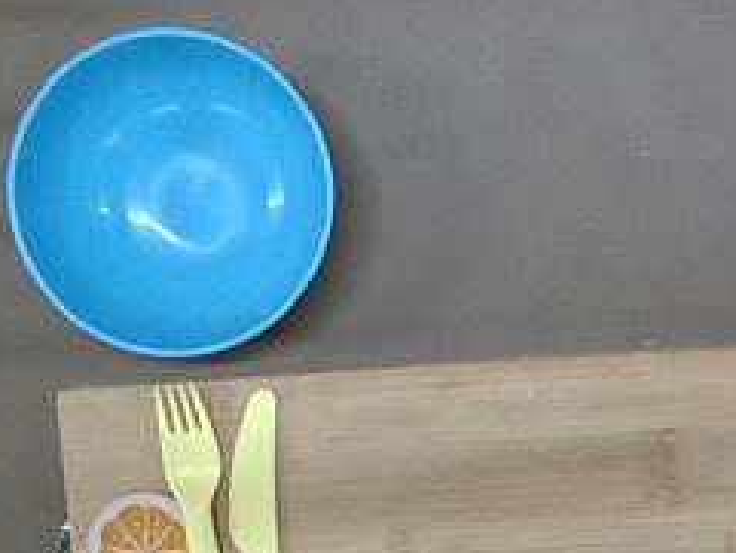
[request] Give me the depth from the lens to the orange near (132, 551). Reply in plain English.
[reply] Maybe 537 mm.
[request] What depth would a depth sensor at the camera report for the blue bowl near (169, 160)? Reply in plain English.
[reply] The depth is 522 mm.
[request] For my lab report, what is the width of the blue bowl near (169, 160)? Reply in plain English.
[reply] Best guess: 132 mm.
